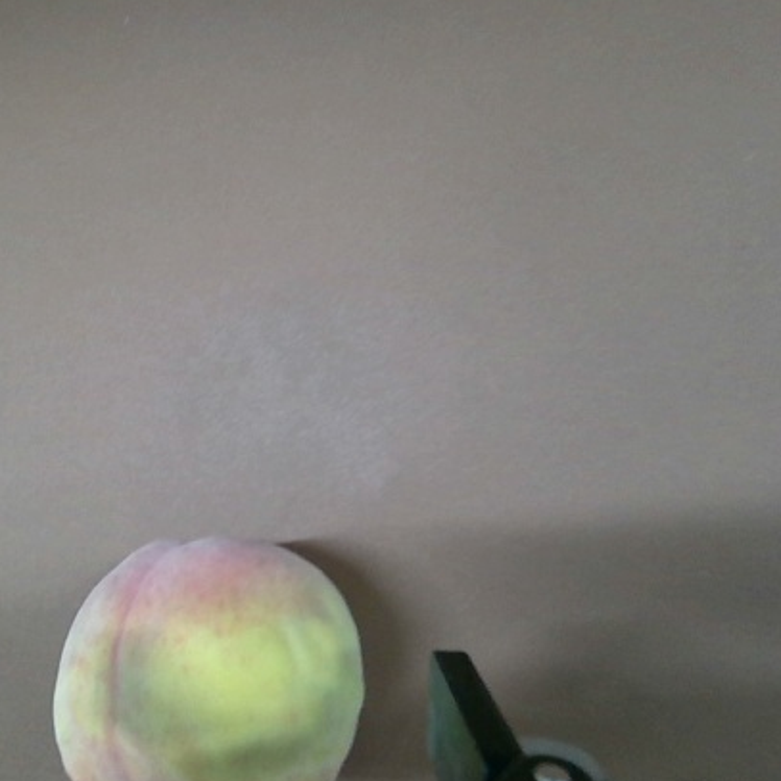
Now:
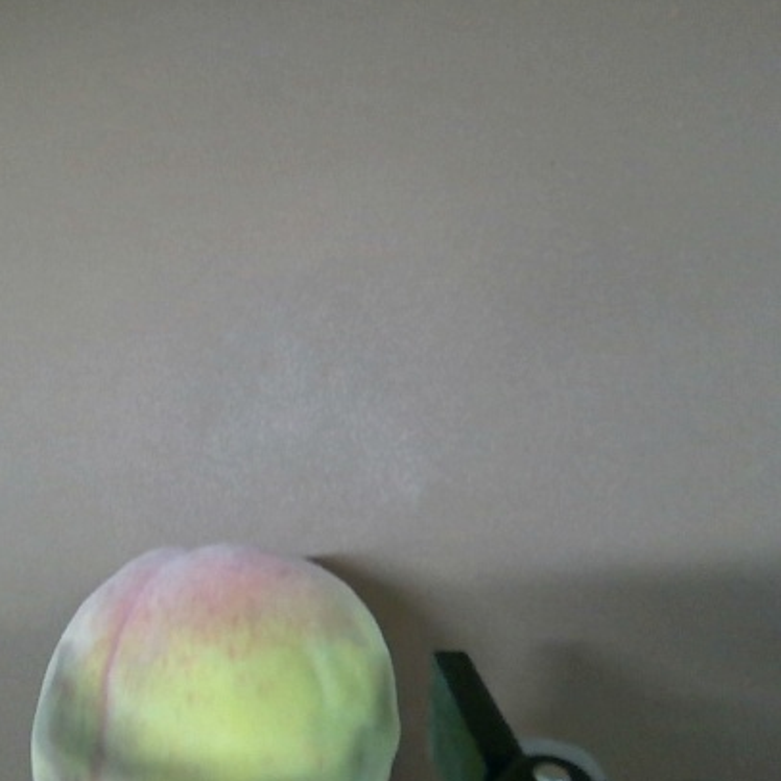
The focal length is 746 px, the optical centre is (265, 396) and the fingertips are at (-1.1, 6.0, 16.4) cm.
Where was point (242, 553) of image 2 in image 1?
[226, 546]
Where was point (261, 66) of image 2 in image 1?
[237, 95]
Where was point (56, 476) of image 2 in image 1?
[60, 475]
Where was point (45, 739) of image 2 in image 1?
[65, 706]
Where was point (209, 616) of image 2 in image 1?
[199, 602]
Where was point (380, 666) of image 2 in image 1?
[346, 638]
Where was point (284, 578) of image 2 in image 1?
[262, 567]
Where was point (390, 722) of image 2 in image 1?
[355, 684]
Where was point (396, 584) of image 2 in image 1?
[363, 563]
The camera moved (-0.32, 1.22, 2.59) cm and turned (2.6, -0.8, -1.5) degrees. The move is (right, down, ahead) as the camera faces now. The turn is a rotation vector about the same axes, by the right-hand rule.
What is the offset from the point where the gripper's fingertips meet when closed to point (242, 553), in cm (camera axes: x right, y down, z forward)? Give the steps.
Same point in image 1: (226, 546)
Lens distortion: small
Corrected for the turn = (226, 546) rotated by (-2.6, 0.8, 1.5) degrees = (232, 581)
Parallax in y = 581 - 553 = 28 px
Pixels from centre = 581 - 396 = 185 px
Depth = (focal length * move down - pixels from centre * move ahead) / parallax = (746 * 1.22 - 185 * 2.59) / 28 = (910.12 - 479.15) / 28 = 430.97 / 28 = 15.4 cm
Right of the camera = (x - centre x) * depth / focal length = (242 - 265) * 15.4 / 746 = -0.5 cm
Down from the camera = (y - centre y) * depth / focal length = (553 - 396) * 15.4 / 746 = 3.2 cm
Offset = (right, down, depth) - fingertips = (-0.5, 3.2, 15.4) - (-1.1, 6.0, 16.4) = (0.6, -2.8, -1.0) cm
Would the fingertips close on that exact spot? no
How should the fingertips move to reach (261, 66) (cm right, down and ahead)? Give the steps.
Same point in image 1: (237, 95)
Lens distortion: small
Corrected for the turn = (237, 95) rotated by (-2.6, 0.8, 1.5) degrees = (255, 133)
Parallax in y = 133 - 66 = 67 px
Pixels from centre = 133 - 396 = -263 px
Depth = (focal length * move down - pixels from centre * move ahead) / parallax = (746 * 1.22 - (-263) * 2.59) / 67 = (910.12 - (-681.17)) / 67 = 1591.29 / 67 = 23.8 cm
Right of the camera = (x - centre x) * depth / focal length = (261 - 265) * 23.8 / 746 = -0.1 cm
Down from the camera = (y - centre y) * depth / focal length = (66 - 396) * 23.8 / 746 = -10.5 cm
Offset = (right, down, depth) - fingertips = (-0.1, -10.5, 23.8) - (-1.1, 6.0, 16.4) = (1.0, -16.5, 7.4) cm
Would the fingertips close on that exact spot? no
